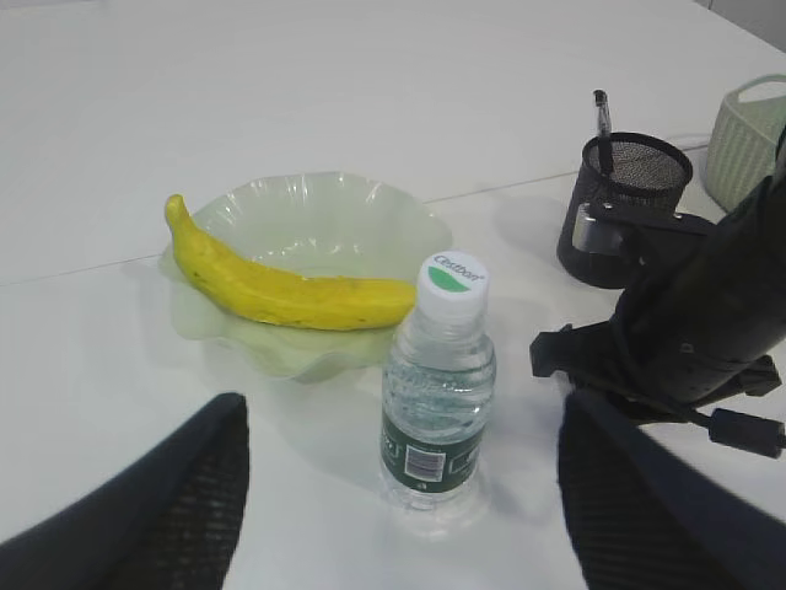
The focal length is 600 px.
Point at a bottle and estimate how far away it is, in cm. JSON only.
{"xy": [440, 369], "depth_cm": 29.1}
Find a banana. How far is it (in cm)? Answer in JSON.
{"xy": [258, 291], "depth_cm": 45.3}
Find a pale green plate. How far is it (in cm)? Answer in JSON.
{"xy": [323, 224], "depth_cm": 53.4}
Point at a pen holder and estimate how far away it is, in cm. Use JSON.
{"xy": [651, 175], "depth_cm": 51.1}
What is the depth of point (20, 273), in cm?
50.9
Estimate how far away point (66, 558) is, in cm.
6.7
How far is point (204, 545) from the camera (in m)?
0.096
